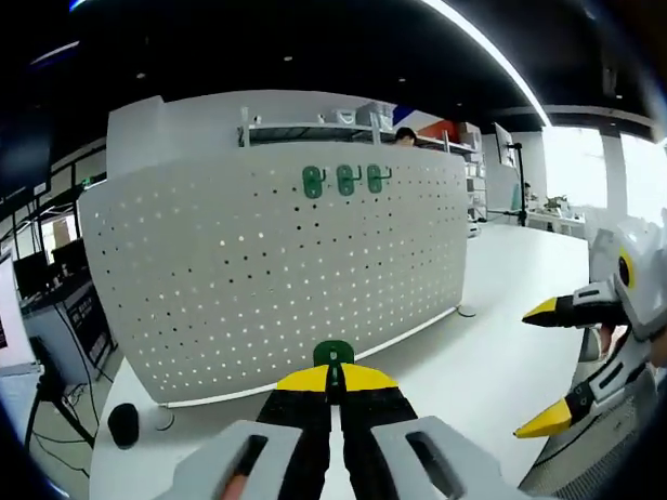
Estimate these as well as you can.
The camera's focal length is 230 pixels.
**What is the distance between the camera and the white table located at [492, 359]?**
31.3 cm

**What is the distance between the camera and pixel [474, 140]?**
337.9 cm

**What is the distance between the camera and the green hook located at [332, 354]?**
12.3 cm

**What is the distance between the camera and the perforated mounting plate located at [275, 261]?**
29.8 cm

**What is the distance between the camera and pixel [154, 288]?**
23.0 cm

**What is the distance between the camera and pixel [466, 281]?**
65.1 cm

